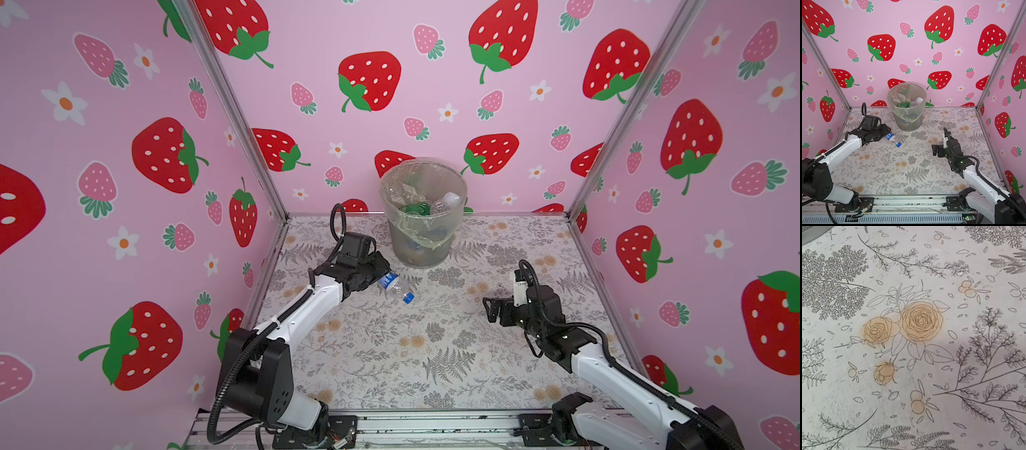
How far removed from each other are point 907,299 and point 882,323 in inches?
1.30

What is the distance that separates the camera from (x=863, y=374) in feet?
0.764

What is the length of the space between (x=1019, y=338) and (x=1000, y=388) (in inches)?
1.71

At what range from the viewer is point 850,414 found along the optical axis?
0.727ft

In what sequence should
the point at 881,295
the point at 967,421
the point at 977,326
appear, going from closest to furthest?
the point at 967,421 → the point at 977,326 → the point at 881,295

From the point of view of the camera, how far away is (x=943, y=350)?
0.234 metres

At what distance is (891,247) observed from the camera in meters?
0.283

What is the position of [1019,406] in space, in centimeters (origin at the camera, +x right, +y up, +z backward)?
(7.4, -4.6, -21.3)

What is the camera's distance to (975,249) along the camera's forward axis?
269mm

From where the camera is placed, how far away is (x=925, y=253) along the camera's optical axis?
0.275 meters

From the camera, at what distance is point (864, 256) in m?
0.283

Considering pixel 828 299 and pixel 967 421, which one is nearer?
pixel 967 421

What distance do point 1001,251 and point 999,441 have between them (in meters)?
0.160

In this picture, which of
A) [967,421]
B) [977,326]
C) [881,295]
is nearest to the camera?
[967,421]

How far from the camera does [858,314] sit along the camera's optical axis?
25.5cm

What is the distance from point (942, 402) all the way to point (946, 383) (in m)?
0.014

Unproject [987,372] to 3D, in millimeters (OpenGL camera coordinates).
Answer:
(55, -25, -224)

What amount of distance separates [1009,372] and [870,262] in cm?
16.6

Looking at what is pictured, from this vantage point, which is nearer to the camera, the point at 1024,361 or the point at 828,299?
the point at 1024,361

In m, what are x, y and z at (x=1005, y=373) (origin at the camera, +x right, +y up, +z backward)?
(0.068, -0.025, -0.223)

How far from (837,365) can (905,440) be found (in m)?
0.085

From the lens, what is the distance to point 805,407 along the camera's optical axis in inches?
8.92
